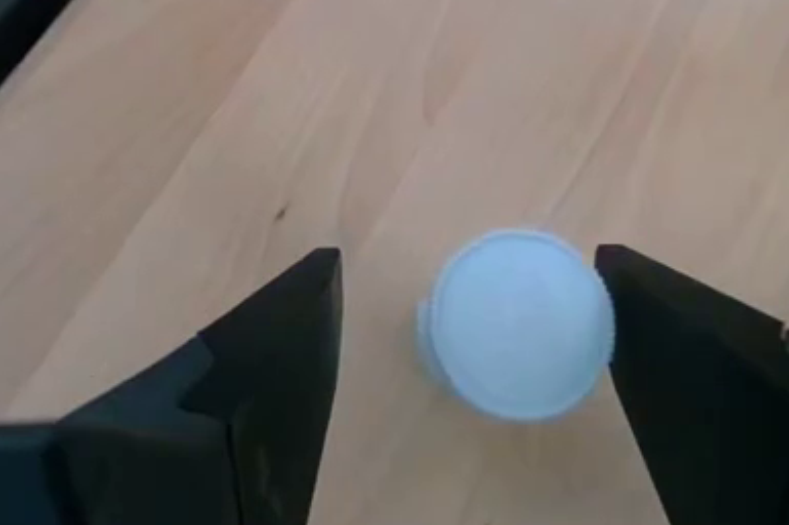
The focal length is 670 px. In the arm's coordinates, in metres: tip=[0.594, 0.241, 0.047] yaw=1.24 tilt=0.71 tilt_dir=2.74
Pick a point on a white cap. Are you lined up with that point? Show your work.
White cap: at (515, 320)
Spot straight below the gripper: (479, 280)
Error right in the picture ≈ 0.003 m
Error up in the picture ≈ -0.009 m
Picture right, in the arm's axes = (cos(yaw), sin(yaw)) = (cos(1.24), sin(1.24)) = (0.325, 0.946)
Picture up, in the arm's axes = (-sin(yaw), cos(yaw)) = (-0.946, 0.325)
Move = error right × picture right + error up × picture up = 0.003 × (0.325, 0.946) + (-0.009) × (-0.946, 0.325) = (0.009, 0.000) m
New position = tip + move = (0.594, 0.241) + (0.009, 0.000) = (0.603, 0.241) m
Length of the move = √(0.009² + 0.000²) = 0.009 m
Lined up (within 0.02 m)? 0.009 < 0.02, so yes
